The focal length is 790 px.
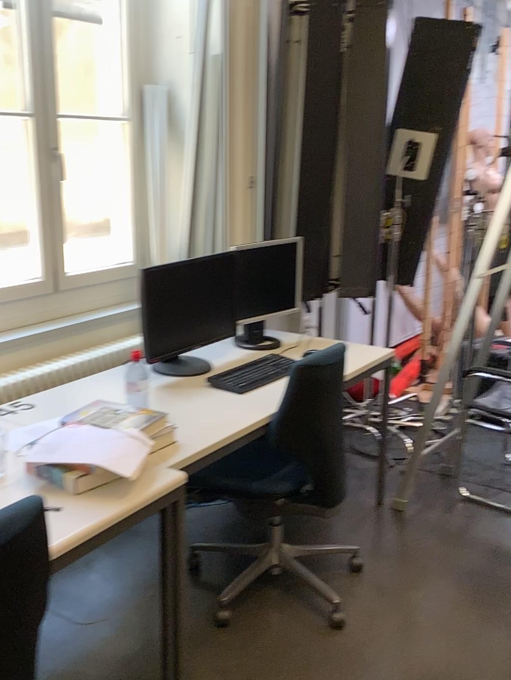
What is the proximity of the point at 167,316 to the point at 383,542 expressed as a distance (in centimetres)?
130

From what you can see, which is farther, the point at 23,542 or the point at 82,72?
the point at 82,72

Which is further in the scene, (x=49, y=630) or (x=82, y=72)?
(x=82, y=72)

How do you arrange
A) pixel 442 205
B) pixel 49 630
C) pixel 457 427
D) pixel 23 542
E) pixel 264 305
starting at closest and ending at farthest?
pixel 23 542 → pixel 49 630 → pixel 264 305 → pixel 457 427 → pixel 442 205

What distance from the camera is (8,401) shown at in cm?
293

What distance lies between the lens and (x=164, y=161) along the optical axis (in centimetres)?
391

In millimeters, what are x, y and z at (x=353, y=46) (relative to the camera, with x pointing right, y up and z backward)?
(439, 1322, -3565)

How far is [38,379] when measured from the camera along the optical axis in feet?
10.6

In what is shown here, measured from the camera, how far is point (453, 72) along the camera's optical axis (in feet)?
13.0

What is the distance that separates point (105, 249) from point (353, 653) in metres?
2.33

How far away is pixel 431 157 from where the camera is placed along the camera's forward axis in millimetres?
4067

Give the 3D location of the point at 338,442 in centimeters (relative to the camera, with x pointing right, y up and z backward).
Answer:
(29, -36, -277)

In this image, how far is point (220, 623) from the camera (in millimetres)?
2668

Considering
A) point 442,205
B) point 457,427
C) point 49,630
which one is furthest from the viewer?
point 442,205

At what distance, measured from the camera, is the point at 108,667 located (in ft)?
7.96

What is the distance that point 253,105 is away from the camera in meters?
3.71

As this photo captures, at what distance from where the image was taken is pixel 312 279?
3732 mm

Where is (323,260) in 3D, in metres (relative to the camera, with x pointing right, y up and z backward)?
(0.32, 0.37, -3.74)

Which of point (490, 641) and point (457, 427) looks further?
point (457, 427)

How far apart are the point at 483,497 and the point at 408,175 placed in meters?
1.63

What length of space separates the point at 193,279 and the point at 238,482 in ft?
2.66

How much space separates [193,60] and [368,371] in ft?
5.41

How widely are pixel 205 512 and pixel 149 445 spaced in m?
1.26
